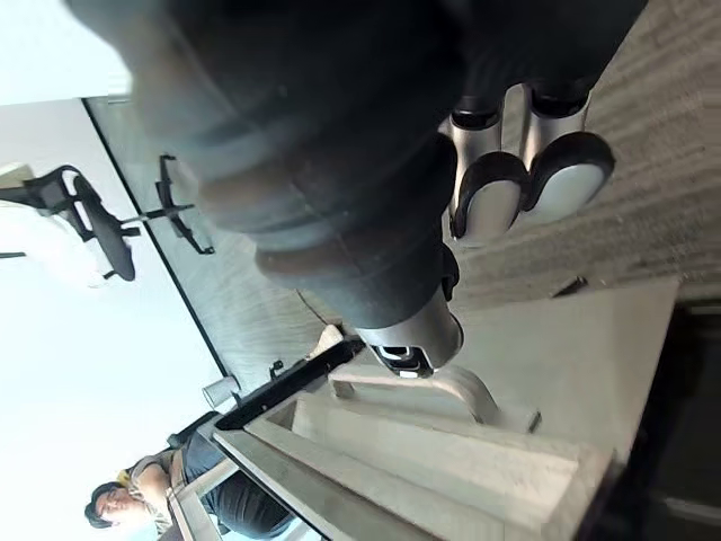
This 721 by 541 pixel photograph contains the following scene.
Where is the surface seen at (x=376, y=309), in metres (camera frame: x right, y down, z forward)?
(0.006, 0.006, 0.083)

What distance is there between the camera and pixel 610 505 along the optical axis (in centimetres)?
12.3

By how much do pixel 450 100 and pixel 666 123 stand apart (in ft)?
1.954

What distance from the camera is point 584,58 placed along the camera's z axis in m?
0.075

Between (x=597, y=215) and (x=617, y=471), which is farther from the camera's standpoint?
(x=597, y=215)

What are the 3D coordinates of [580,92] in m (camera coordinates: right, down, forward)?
(0.070, -0.058, 0.103)

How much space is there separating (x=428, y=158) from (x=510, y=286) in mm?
708

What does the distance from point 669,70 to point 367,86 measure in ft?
2.009

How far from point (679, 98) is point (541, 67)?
571mm

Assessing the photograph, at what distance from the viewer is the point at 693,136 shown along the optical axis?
1.451 feet

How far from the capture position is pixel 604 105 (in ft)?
1.608

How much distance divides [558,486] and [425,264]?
13.1 cm

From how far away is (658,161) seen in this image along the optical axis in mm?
477

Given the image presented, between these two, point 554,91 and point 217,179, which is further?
point 554,91

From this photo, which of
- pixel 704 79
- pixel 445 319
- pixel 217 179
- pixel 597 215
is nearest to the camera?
pixel 217 179

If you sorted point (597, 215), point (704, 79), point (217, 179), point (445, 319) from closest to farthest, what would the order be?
point (217, 179)
point (445, 319)
point (704, 79)
point (597, 215)

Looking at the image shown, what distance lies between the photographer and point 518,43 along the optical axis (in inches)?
2.46

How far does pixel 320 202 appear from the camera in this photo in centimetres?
6.0

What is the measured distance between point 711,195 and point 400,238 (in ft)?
2.052

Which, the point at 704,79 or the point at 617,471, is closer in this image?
the point at 617,471

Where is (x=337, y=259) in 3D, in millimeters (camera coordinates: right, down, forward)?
(-3, -5, 70)

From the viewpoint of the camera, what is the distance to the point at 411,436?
21.9 cm

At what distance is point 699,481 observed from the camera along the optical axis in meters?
0.134
